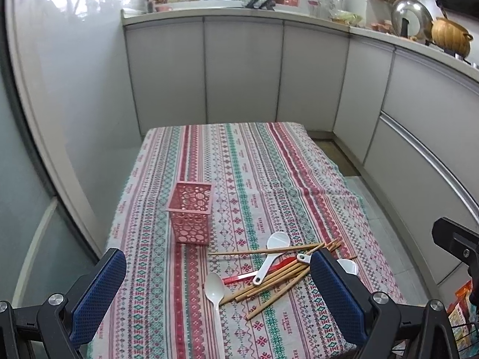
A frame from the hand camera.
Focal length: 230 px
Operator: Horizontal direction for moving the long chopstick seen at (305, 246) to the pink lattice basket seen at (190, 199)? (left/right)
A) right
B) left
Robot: B)
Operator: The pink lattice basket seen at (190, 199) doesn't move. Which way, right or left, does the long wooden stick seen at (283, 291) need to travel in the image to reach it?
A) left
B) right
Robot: A)
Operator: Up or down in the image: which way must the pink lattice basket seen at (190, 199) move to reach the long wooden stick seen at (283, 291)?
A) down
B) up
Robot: A)
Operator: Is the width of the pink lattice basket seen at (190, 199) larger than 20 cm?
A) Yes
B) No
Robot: B)
